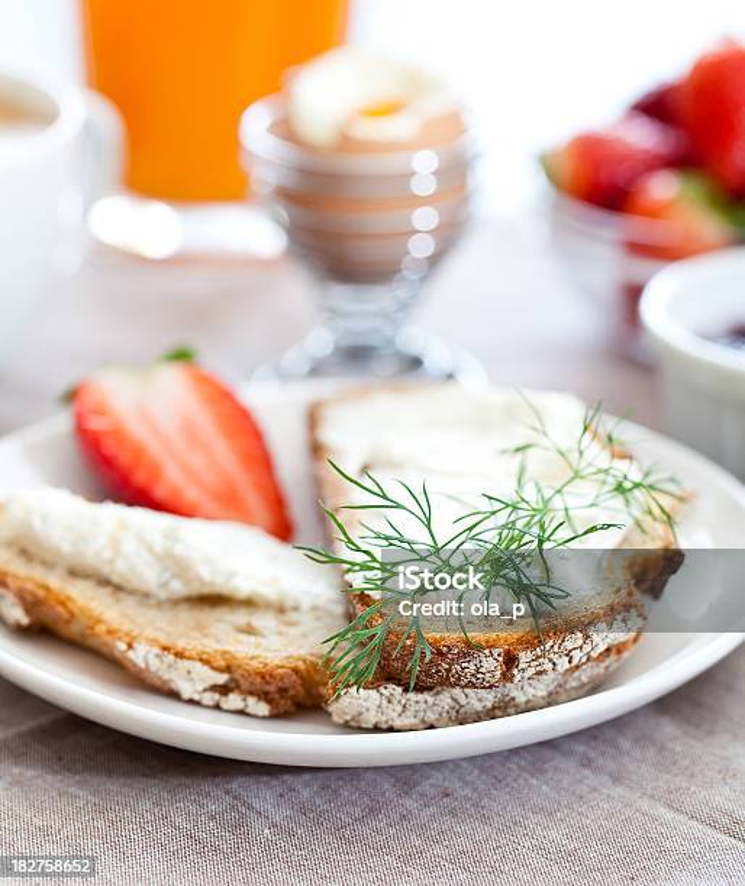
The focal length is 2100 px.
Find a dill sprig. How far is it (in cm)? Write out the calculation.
Location: (480, 537)
Edge pixels: (326, 639), (654, 468)
Apparent size = sqrt((654 - 326)**2 + (639 - 468)**2) = 370 px
Physical size ~ 6.7 cm
Distance from the camera = focal length * physical size / apparent size = 2100 * 6.7 / 370 = 38.0 cm
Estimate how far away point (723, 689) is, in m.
0.397
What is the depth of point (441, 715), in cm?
36.6
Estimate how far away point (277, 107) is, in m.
0.546
